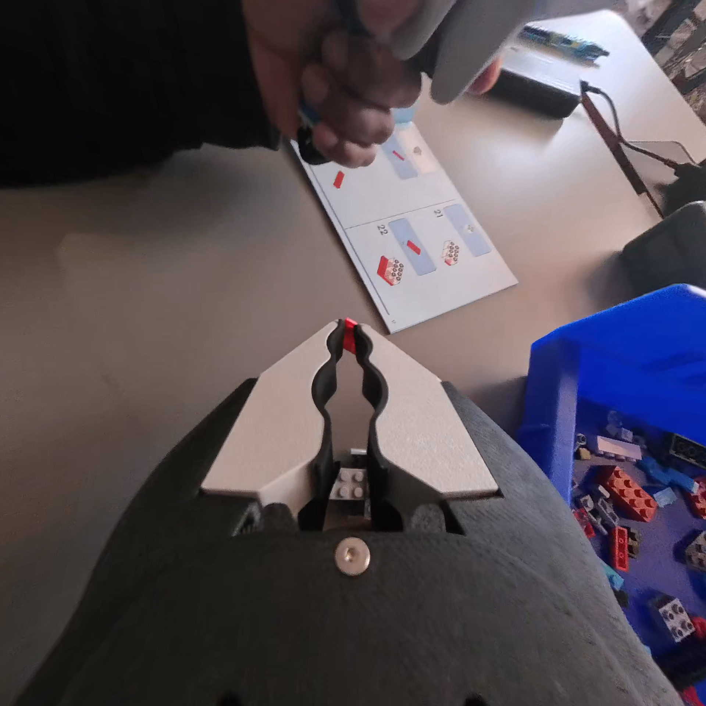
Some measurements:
the point at (232, 275) distance from viewpoint - 8.4 inches.
the point at (688, 39) z distance from camera - 76.2 inches.
nearest to cam (the point at (702, 74)|the point at (71, 579)) - The point at (71, 579).
